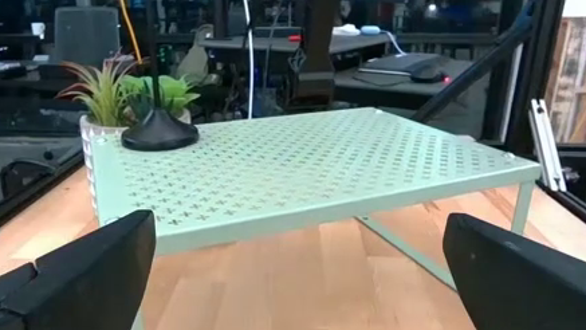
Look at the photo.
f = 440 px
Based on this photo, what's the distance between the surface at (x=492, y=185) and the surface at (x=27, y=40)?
394.0 cm
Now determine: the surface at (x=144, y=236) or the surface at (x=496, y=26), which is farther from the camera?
The surface at (x=496, y=26)
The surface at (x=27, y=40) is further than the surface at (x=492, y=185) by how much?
301.4 cm
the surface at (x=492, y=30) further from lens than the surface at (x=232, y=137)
Yep
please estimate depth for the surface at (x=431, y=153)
37.1 cm
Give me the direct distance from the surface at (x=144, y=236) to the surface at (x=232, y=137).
30.5 cm
